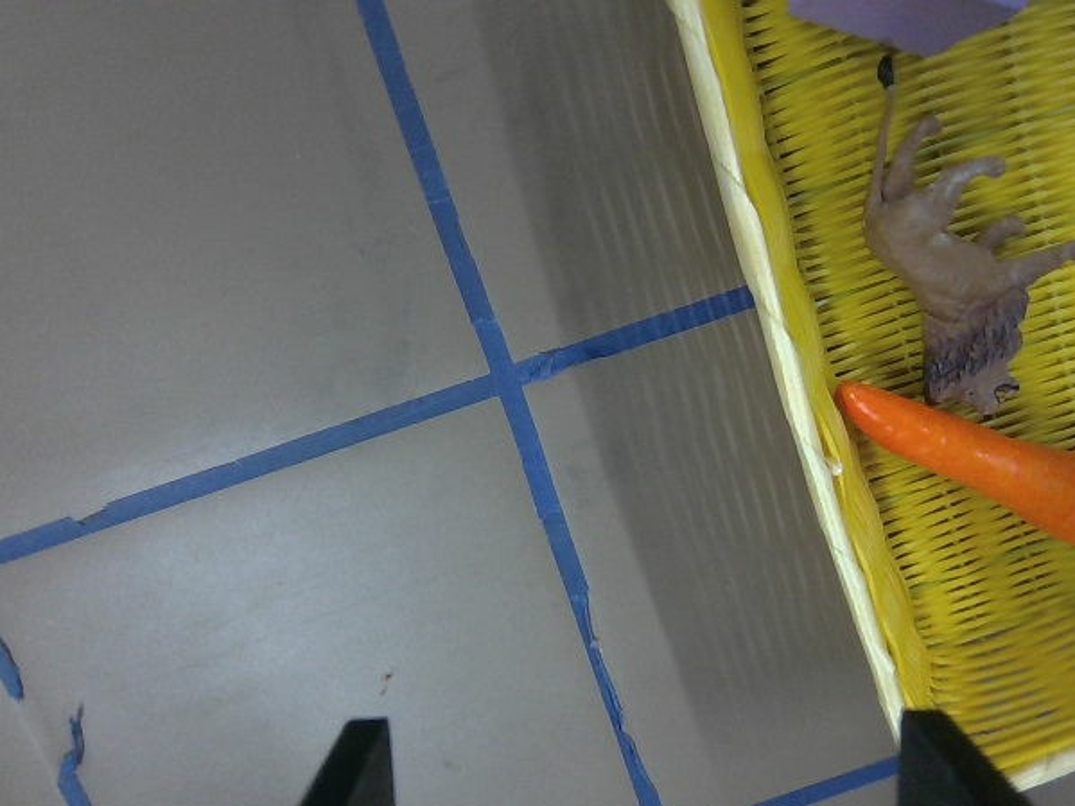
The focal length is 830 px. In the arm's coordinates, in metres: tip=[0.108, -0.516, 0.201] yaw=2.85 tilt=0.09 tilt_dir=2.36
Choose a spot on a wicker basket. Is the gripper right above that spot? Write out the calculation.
Wicker basket: at (991, 623)
Going straight down, the gripper lands at: (573, 503)
Gap right in the image ≈ 0.184 m
Gap up in the image ≈ -0.062 m
Image right, in the arm's axes = (cos(yaw), sin(yaw)) = (cos(2.85), sin(2.85)) = (-0.958, 0.287)
Image up, in the arm's axes = (-sin(yaw), cos(yaw)) = (-0.287, -0.958)
Move = gap right · image right + gap up · image up = 0.184 · (-0.958, 0.287) + (-0.062) · (-0.287, -0.958) = (-0.158, 0.112) m
New position = tip + move = (0.108, -0.516) + (-0.158, 0.112) = (-0.050, -0.404) m
Length of the move = √((-0.158)² + 0.112²) = 0.194 m
Lined up (within 0.02 m)? 0.194 ≥ 0.02, so no
